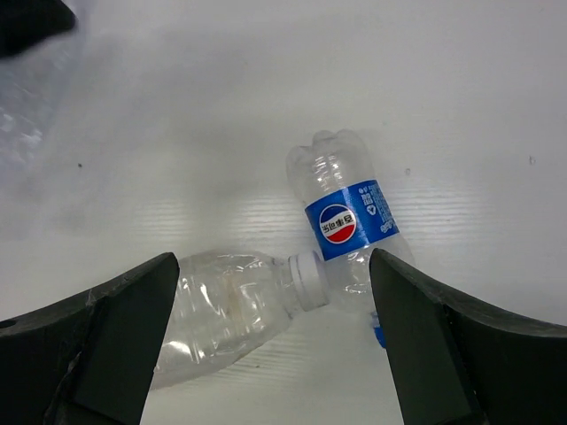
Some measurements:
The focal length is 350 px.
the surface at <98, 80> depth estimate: 35.8 cm
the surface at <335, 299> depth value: 26.3 cm
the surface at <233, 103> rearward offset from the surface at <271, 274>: 7.1 cm
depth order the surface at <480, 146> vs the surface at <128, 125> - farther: The surface at <128, 125>
